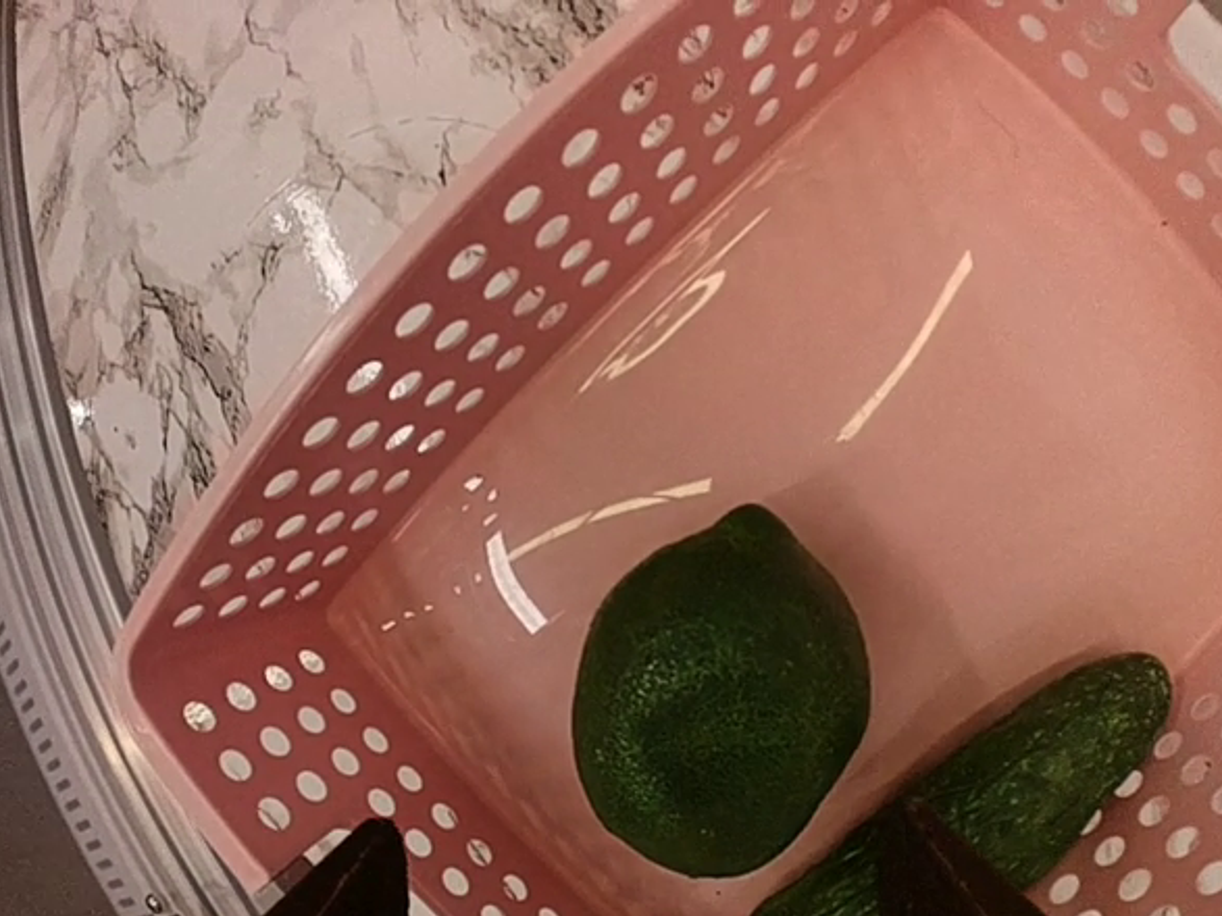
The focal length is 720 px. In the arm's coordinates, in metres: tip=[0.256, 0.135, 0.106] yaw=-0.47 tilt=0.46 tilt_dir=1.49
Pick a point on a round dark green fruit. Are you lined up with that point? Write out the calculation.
Round dark green fruit: at (719, 690)
Where the gripper would land: (672, 753)
Error right in the image ≈ 0.008 m
Error up in the image ≈ 0.013 m
Image right, in the arm's axes = (cos(yaw), sin(yaw)) = (cos(-0.47), sin(-0.47)) = (0.892, -0.453)
Image up, in the arm's axes = (-sin(yaw), cos(yaw)) = (0.453, 0.892)
Move = error right × image right + error up × image up = 0.008 × (0.892, -0.453) + 0.013 × (0.453, 0.892) = (0.013, 0.008) m
Target = tip + move = (0.256, 0.135) + (0.013, 0.008) = (0.269, 0.143) m
Length of the move = √(0.013² + 0.008²) = 0.015 m
Lined up (within 0.02 m)? 0.015 < 0.02, so yes
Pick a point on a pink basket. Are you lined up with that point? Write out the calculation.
Pink basket: at (398, 417)
Where the gripper would land: (672, 753)
Error right in the image ≈ -0.063 m
Error up in the image ≈ 0.068 m
Image right, in the arm's axes = (cos(yaw), sin(yaw)) = (cos(-0.47), sin(-0.47)) = (0.892, -0.453)
Image up, in the arm's axes = (-sin(yaw), cos(yaw)) = (0.453, 0.892)
Move = error right × image right + error up × image up = -0.063 × (0.892, -0.453) + 0.068 × (0.453, 0.892) = (-0.025, 0.089) m
Target = tip + move = (0.256, 0.135) + (-0.025, 0.089) = (0.231, 0.224) m
Length of the move = √((-0.025)² + 0.089²) = 0.092 m
Lined up (within 0.02 m)? 0.092 ≥ 0.02, so no
